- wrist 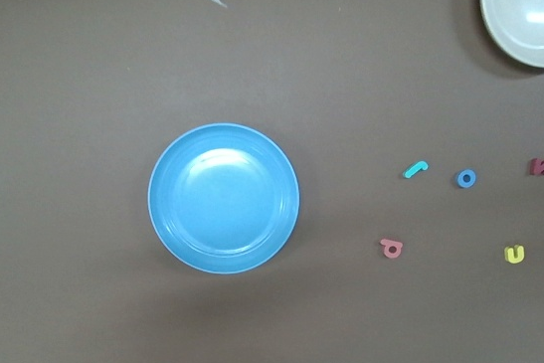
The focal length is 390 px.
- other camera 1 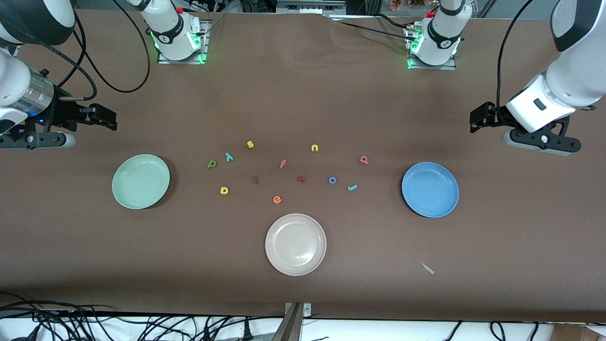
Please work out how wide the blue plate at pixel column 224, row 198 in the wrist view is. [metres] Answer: 0.199 metres
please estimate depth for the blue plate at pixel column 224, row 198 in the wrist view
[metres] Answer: 0.522 metres
